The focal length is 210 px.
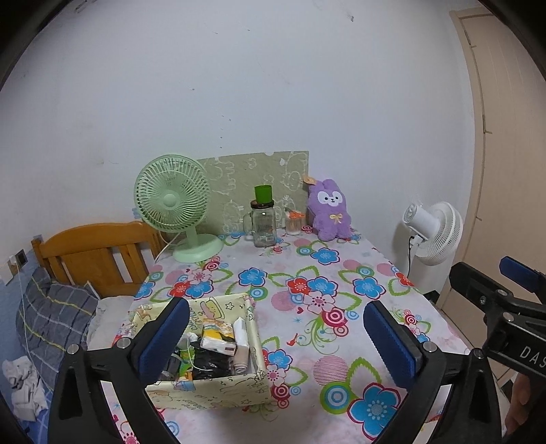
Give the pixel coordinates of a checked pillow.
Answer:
(55, 314)

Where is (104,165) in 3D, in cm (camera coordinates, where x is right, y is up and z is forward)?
(-65.3, 28.1, 56.9)

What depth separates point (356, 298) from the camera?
42.5 centimetres

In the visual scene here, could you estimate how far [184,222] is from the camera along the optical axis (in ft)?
1.714

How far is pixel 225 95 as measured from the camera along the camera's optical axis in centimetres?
56.4

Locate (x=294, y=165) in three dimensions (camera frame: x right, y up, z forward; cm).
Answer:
(6.9, 25.9, 70.8)

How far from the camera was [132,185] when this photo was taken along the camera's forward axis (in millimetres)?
630

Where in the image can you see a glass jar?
(263, 224)

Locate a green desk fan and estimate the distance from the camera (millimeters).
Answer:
[172, 202], 469 millimeters

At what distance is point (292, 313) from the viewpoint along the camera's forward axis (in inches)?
15.99

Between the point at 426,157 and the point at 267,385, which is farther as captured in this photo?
the point at 426,157

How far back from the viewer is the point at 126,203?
65.0 cm

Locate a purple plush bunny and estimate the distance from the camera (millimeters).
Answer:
(329, 210), 667 millimeters

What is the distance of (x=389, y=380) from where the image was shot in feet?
0.779

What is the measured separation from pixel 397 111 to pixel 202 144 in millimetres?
779

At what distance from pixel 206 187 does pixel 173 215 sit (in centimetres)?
11.2

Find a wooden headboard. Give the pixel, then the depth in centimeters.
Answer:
[96,253], 67.4 centimeters

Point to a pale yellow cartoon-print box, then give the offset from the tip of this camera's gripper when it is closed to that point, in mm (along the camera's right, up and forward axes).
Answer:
(205, 393), offset (-82, -146, 57)

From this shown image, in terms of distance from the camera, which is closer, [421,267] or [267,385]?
[267,385]

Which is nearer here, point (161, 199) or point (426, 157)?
point (161, 199)

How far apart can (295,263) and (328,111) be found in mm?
541

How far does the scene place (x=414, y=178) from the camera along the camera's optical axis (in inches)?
30.97

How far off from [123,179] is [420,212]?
114.8 centimetres
